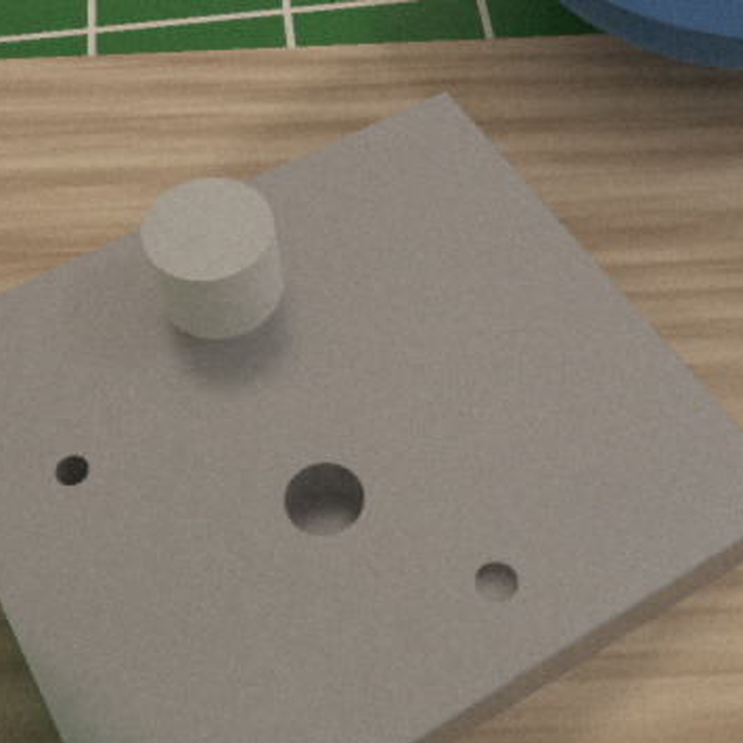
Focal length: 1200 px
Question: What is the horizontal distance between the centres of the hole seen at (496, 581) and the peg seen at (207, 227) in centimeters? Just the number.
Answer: 9.6

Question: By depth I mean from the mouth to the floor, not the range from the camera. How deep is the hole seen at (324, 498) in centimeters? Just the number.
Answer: 1.3

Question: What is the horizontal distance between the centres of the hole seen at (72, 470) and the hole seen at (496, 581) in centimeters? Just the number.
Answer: 9.3

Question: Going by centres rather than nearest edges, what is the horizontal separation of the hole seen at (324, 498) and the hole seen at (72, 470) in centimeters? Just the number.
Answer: 5.4

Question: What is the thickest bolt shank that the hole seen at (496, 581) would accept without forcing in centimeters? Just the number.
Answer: 0.9

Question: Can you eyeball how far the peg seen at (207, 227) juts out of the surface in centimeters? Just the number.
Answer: 2.2

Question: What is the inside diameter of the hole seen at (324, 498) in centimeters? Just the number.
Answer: 1.7

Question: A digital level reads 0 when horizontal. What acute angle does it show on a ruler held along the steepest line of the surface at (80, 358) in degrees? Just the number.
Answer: 0

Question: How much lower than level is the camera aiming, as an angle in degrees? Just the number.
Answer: 58

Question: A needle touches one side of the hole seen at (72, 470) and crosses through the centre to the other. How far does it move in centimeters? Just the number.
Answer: 0.7

